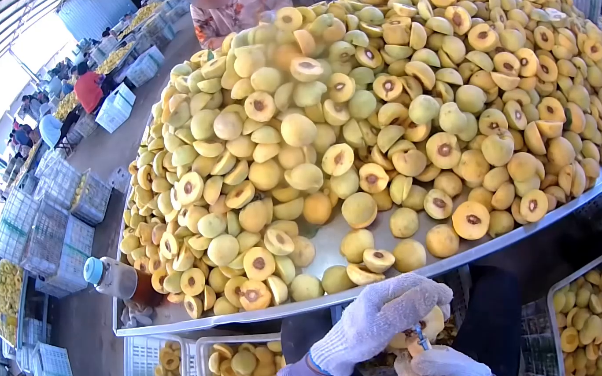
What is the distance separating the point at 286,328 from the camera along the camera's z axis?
1.524 feet

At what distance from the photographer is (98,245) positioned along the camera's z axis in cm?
163.8

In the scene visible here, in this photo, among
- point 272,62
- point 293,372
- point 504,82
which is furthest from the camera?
point 272,62

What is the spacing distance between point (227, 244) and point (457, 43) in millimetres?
694

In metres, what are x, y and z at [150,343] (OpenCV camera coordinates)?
(-0.640, 0.642, 0.871)

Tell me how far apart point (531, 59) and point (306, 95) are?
0.531m

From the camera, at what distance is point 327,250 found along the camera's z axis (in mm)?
588

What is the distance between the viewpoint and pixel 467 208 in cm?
45.9

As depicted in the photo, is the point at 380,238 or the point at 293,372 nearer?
the point at 293,372

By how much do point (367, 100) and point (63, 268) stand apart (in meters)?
2.013

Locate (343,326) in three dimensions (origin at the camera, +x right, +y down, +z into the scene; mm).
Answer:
(43, 139, 247)

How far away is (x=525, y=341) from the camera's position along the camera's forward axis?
0.547 m

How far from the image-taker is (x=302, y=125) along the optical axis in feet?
1.710

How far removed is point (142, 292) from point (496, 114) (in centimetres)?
98.9

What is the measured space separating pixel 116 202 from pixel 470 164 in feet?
7.323

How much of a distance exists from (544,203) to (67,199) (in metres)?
2.592

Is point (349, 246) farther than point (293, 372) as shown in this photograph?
Yes

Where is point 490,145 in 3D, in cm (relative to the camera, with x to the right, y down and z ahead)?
(35.6, -8.7, 41.9)

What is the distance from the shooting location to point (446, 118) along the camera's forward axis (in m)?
0.453

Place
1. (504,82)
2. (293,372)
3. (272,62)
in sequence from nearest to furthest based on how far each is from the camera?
(293,372) → (504,82) → (272,62)

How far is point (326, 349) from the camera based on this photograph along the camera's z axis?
9.56 inches

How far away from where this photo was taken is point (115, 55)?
318.6 centimetres
